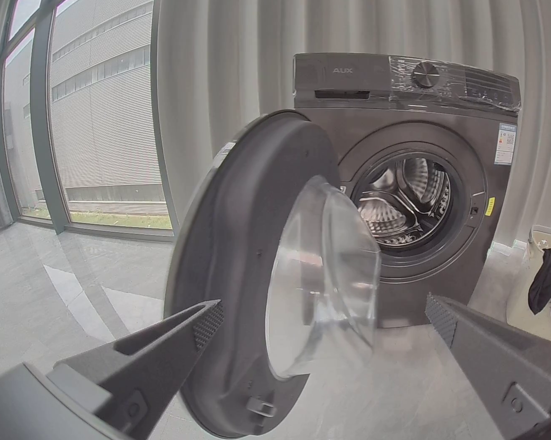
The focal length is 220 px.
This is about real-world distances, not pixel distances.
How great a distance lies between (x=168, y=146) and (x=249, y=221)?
982 millimetres

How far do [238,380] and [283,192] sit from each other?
16.1 centimetres

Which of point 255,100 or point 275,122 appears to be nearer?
point 275,122

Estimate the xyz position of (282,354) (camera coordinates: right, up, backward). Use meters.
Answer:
(0.003, -0.140, -0.211)

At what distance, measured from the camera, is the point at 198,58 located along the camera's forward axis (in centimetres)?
76.7

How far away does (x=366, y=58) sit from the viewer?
35.8 cm

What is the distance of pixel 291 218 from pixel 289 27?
872 mm

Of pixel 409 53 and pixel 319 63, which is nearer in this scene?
pixel 319 63

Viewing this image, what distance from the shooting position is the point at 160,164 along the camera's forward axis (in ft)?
3.604

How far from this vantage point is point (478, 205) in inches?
16.73

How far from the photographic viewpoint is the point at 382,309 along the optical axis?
635 millimetres

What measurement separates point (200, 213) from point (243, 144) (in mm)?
65

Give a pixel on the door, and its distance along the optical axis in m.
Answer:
(253, 274), 0.162 m

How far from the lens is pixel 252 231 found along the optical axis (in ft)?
0.510

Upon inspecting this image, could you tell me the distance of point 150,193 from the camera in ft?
4.747

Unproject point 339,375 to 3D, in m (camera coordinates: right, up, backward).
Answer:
(0.170, -0.476, -0.569)

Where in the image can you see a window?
(84, 88)

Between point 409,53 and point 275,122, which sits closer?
point 275,122

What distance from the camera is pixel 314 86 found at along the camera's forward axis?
0.405 m
